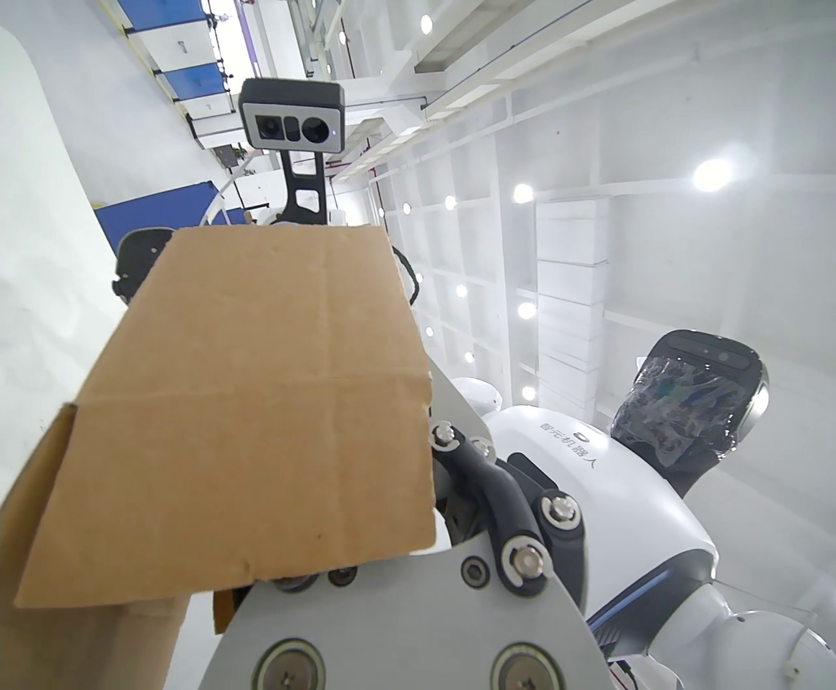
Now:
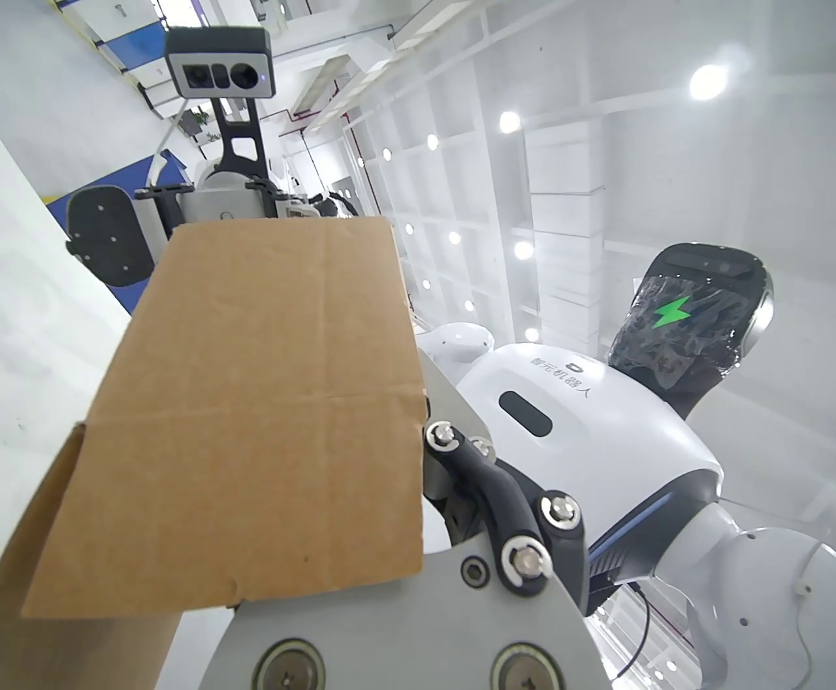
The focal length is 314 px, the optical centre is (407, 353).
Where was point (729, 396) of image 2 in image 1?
[729, 480]
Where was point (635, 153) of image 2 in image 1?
[639, 234]
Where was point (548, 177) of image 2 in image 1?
[555, 246]
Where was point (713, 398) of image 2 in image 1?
[711, 480]
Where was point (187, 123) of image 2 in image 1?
[226, 155]
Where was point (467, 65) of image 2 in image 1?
[490, 139]
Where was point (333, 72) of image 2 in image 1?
[367, 131]
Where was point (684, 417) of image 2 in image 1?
[682, 495]
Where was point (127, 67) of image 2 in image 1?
[179, 98]
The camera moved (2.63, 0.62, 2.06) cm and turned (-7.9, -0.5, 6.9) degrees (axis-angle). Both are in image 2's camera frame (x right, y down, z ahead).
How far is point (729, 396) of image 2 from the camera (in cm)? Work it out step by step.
Same point in image 1: (729, 480)
Lens distortion: too large to triangulate
Depth by eye: about 400.9 cm
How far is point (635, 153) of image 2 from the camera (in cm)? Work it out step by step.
Same point in image 1: (639, 234)
Lens distortion: too large to triangulate
Depth by eye: about 426.3 cm
